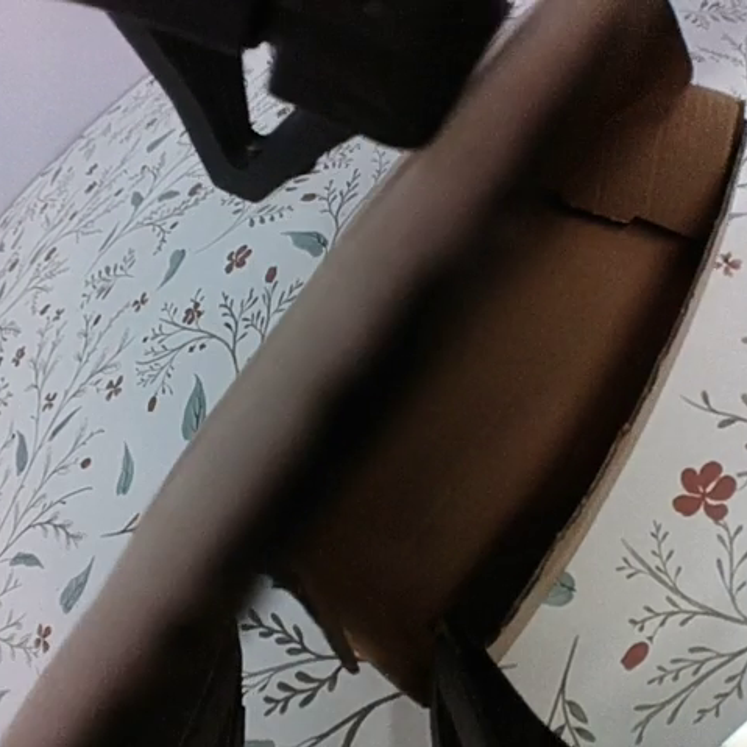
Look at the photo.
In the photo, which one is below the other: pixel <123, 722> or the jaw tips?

pixel <123, 722>

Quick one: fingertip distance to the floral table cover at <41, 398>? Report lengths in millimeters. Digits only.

275

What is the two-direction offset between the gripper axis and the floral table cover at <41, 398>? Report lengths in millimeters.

left 184 and down 55

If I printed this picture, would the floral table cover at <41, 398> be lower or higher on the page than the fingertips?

higher

